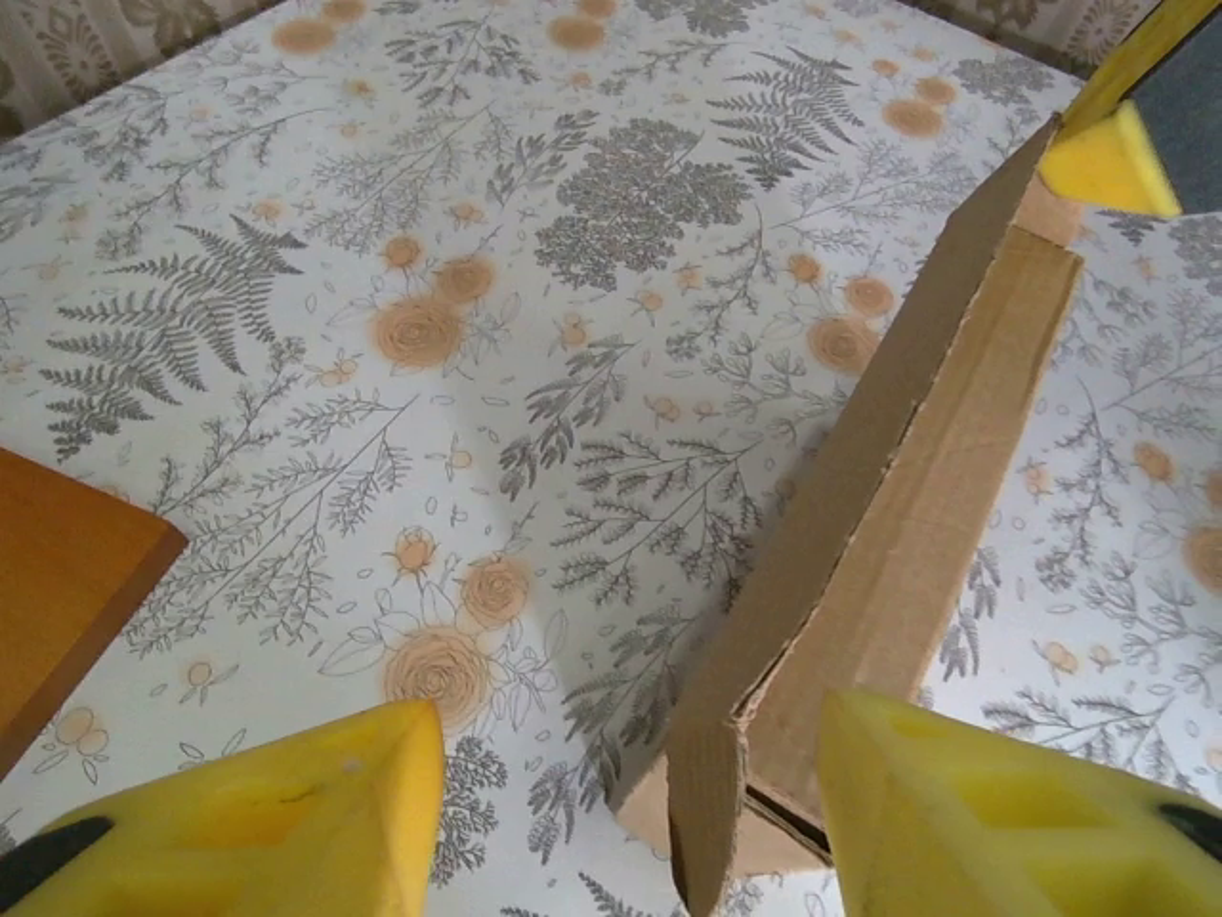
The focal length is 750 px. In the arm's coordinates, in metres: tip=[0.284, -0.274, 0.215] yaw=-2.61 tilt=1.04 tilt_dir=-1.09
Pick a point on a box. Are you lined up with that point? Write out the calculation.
Box: pixel (917, 516)
Spot straight below the gripper: (586, 869)
Gap right in the image ≈ 0.074 m
Gap up in the image ≈ 0.062 m
Image right, in the arm's axes = (cos(yaw), sin(yaw)) = (cos(-2.61), sin(-2.61)) = (-0.862, -0.507)
Image up, in the arm's axes = (-sin(yaw), cos(yaw)) = (0.507, -0.862)
Move = gap right × image right + gap up × image up = 0.074 × (-0.862, -0.507) + 0.062 × (0.507, -0.862) = (-0.032, -0.091) m
New position = tip + move = (0.284, -0.274) + (-0.032, -0.091) = (0.252, -0.365) m
Distance to move = √((-0.032)² + (-0.091)²) = 0.096 m
Lined up (within 0.02 m)? 0.096 ≥ 0.02, so no
